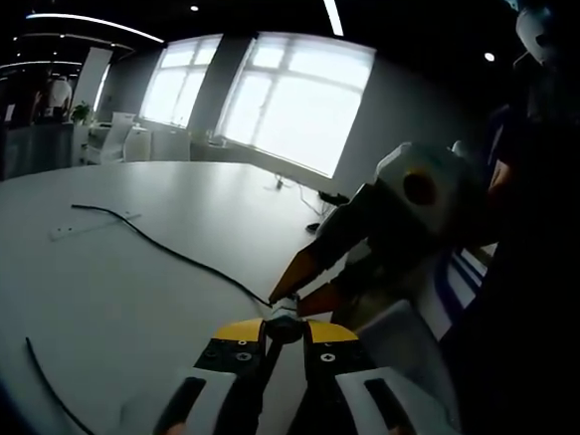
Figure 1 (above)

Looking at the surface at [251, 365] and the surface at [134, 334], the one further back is the surface at [134, 334].
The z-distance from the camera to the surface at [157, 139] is 1.5 metres.
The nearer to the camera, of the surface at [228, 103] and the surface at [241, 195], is the surface at [241, 195].
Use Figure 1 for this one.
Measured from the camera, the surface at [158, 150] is 1.5 metres away.
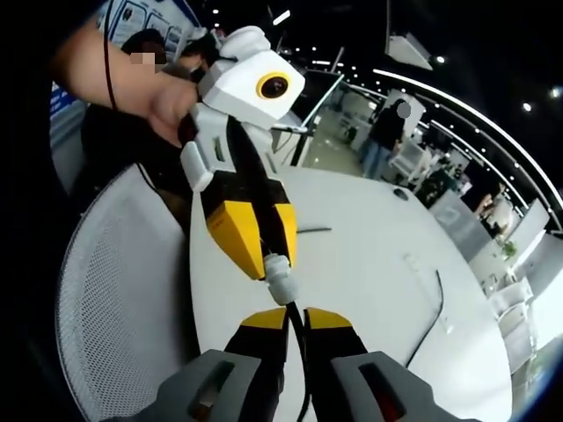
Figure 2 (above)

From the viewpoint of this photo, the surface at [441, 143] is 2.3 metres away.
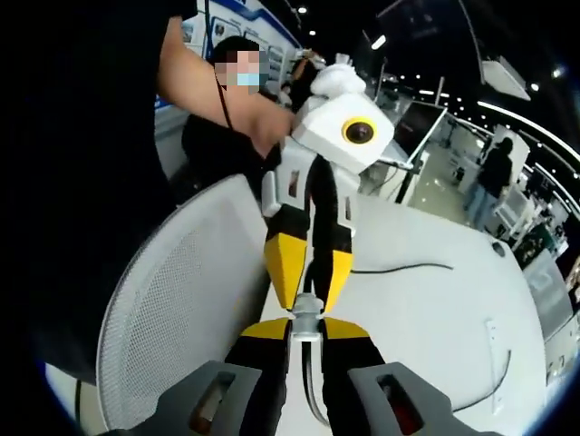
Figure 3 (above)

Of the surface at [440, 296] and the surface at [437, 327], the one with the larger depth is the surface at [440, 296].
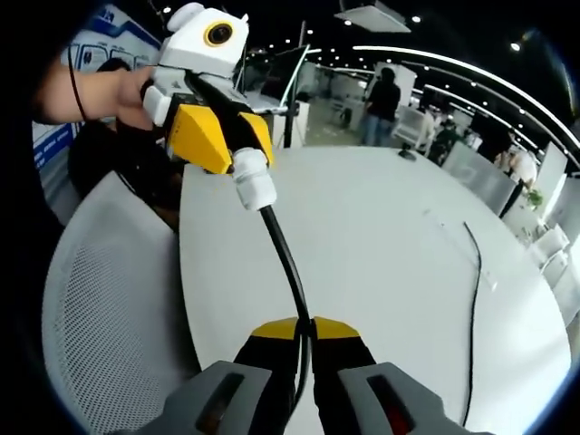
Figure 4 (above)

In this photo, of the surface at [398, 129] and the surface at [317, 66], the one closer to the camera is the surface at [398, 129].
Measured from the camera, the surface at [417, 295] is 0.3 metres away.
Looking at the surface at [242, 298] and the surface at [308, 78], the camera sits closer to the surface at [242, 298].
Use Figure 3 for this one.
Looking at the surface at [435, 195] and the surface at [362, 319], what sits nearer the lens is the surface at [362, 319].
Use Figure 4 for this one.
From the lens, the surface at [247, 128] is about 0.1 metres away.
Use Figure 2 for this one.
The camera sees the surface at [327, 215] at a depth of 0.5 metres.
